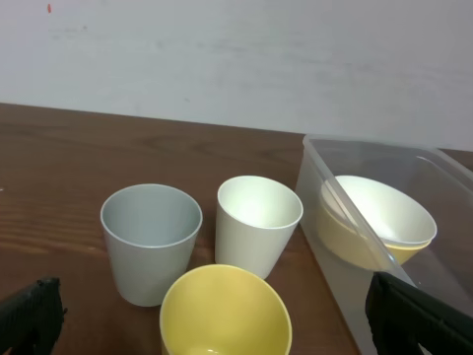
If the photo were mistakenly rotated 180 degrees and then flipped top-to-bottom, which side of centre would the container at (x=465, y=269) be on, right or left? left
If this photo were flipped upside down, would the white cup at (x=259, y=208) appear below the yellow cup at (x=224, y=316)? yes
